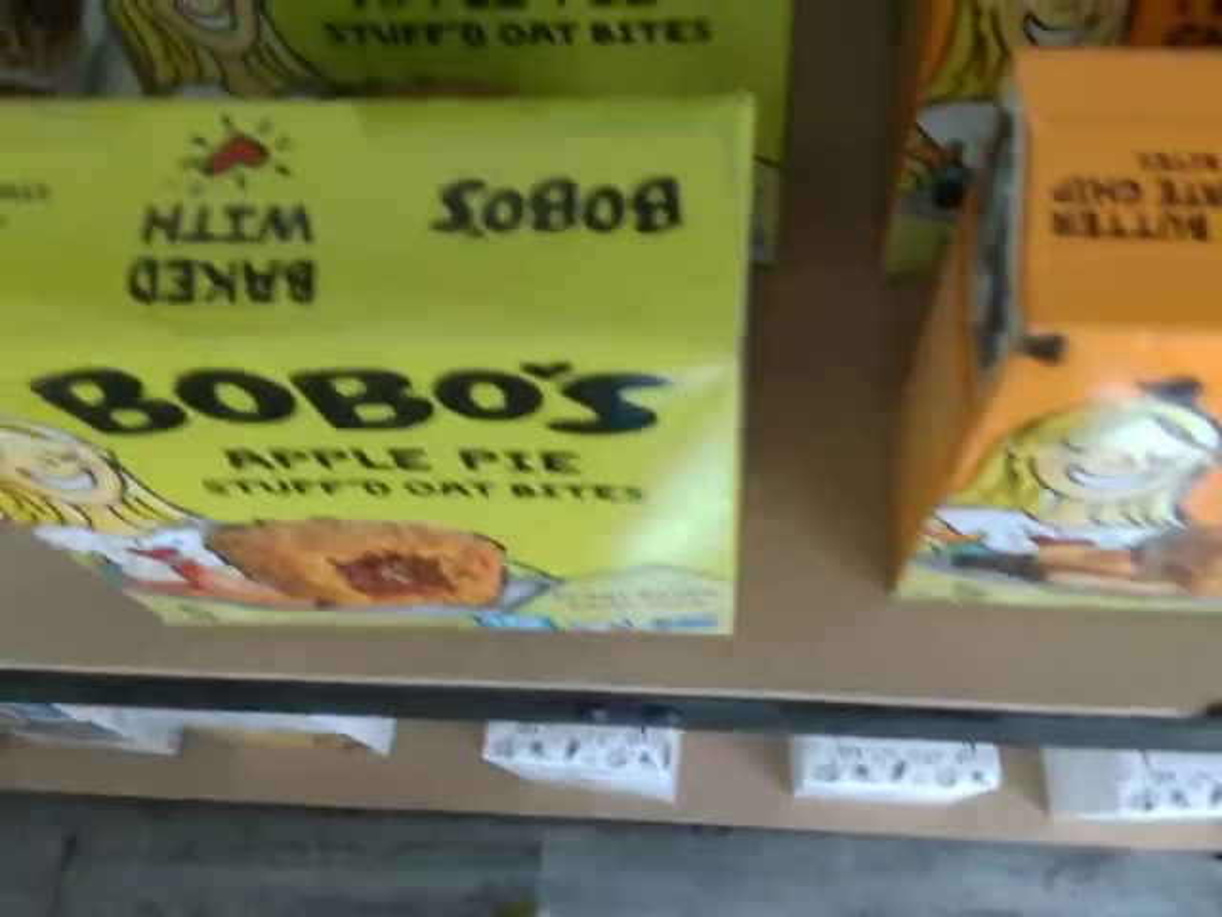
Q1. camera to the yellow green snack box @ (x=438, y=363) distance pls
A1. around 178 mm

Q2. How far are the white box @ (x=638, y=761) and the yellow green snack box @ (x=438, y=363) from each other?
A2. around 611 mm

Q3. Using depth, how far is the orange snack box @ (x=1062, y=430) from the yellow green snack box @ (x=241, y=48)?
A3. around 202 mm

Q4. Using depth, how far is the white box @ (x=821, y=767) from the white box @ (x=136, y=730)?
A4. around 529 mm

